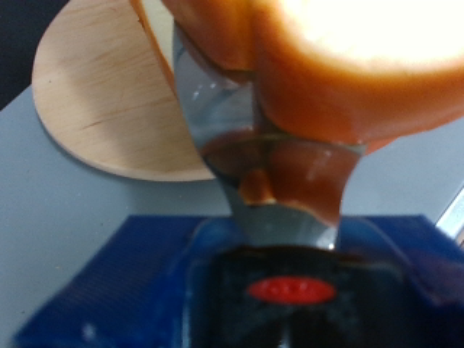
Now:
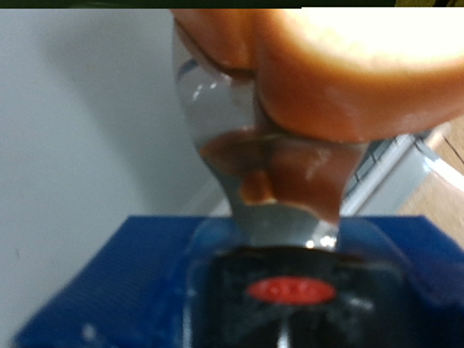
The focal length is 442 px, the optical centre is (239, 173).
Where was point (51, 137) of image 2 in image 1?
out of view
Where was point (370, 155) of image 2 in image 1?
hidden
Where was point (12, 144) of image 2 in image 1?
out of view
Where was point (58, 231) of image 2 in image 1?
out of view
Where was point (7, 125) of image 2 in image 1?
out of view
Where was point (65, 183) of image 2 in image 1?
out of view
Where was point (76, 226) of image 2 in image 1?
out of view
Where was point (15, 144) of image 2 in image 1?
out of view
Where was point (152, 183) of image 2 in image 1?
out of view
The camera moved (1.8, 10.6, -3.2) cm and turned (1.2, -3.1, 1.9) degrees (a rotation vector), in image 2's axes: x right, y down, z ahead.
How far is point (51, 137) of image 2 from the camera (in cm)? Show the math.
Match in image 1: out of view, so can't triangulate
Depth ≈ 19.0 cm
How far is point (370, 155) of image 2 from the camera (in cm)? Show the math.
Match in image 1: hidden, so can't triangulate
Depth ≈ 33.6 cm
